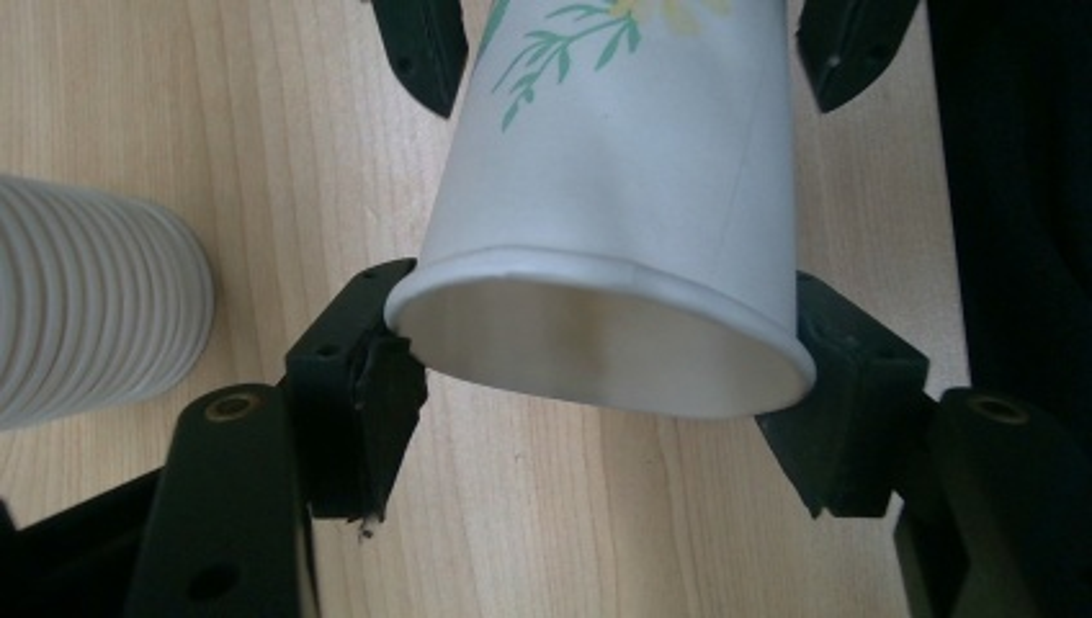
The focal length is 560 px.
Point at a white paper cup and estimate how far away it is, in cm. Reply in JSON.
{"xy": [104, 266], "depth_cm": 15.4}
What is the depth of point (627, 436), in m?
0.174
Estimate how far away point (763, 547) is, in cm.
16.8
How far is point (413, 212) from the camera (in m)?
0.182
